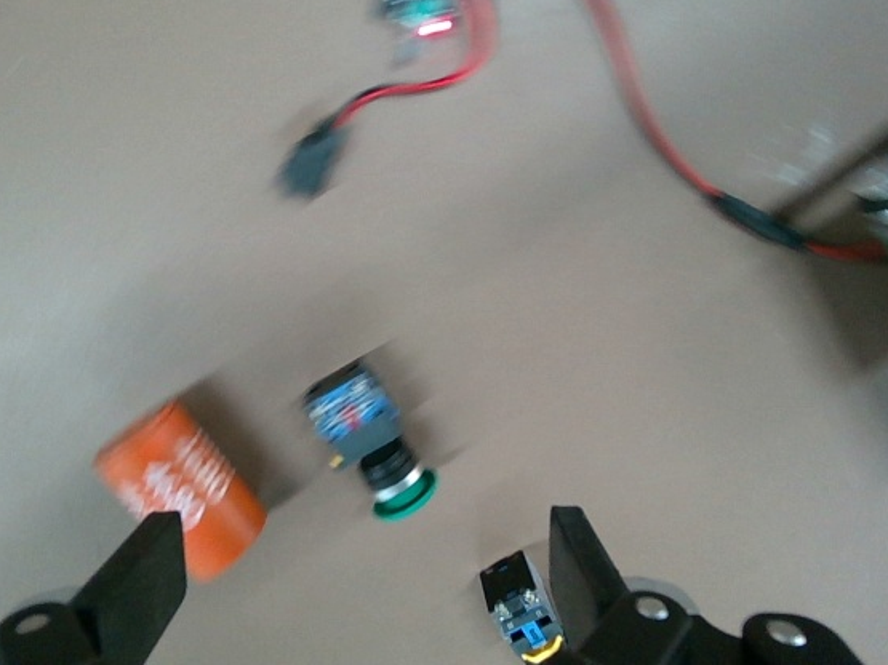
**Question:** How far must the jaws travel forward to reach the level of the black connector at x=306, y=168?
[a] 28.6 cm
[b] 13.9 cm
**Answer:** b

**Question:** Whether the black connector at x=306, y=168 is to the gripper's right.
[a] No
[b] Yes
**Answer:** a

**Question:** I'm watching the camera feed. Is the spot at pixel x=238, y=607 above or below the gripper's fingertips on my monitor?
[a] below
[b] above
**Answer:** a

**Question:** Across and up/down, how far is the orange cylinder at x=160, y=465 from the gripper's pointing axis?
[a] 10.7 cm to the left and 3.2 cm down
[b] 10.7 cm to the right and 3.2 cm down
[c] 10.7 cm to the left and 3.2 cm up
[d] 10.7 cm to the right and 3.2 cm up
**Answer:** a

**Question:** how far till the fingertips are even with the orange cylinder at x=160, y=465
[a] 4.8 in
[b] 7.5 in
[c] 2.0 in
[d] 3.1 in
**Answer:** a

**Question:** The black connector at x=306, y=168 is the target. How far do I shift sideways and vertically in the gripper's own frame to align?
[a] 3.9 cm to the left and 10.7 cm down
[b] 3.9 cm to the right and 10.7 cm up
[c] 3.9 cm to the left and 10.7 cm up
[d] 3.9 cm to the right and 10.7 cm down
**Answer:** c

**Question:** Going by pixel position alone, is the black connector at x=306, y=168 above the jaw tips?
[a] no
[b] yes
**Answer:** b

